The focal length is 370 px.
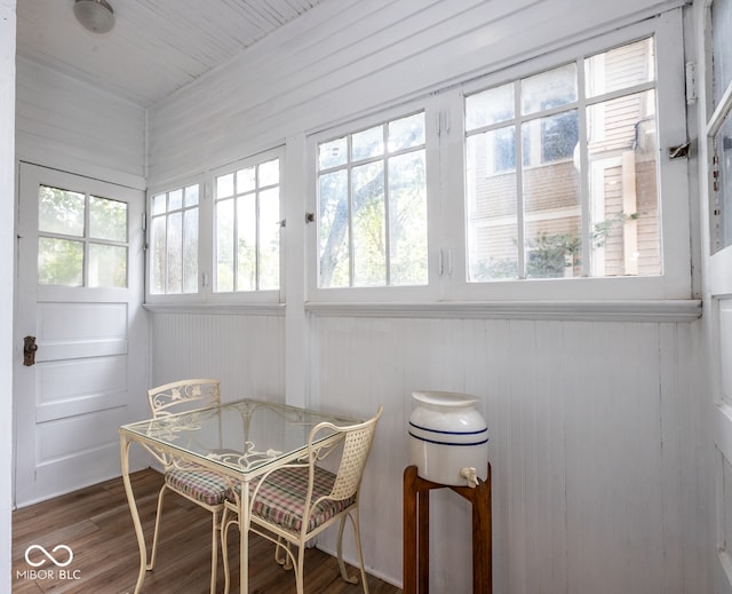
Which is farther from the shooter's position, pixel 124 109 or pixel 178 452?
pixel 124 109

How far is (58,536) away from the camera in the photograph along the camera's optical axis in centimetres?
207

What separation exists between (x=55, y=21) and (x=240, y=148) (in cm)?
119

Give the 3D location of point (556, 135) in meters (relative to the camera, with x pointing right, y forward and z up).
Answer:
(0.71, 1.39, 0.60)

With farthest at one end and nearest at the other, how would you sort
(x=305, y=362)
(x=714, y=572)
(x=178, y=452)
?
(x=305, y=362)
(x=178, y=452)
(x=714, y=572)

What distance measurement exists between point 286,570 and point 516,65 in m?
2.43

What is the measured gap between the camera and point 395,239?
5.77ft

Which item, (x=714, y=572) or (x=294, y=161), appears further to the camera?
(x=294, y=161)

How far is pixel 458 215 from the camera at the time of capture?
1.56 metres

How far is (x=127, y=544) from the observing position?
200 centimetres

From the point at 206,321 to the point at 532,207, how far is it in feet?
7.10

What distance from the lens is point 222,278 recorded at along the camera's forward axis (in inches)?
99.0

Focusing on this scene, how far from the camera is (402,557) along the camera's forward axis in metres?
1.69

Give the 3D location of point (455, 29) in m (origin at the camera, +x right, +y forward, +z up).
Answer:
(0.37, 1.55, 1.11)

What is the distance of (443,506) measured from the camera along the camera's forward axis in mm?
1586

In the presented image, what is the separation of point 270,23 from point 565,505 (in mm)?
2732

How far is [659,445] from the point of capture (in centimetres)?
120

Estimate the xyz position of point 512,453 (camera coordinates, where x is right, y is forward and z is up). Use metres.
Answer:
(0.56, 1.44, -0.60)

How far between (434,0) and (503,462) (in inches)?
76.2

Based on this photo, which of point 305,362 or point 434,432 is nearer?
point 434,432

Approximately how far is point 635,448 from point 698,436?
6.8 inches

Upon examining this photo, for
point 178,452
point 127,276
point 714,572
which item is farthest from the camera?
point 127,276

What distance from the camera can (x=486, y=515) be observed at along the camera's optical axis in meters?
1.24
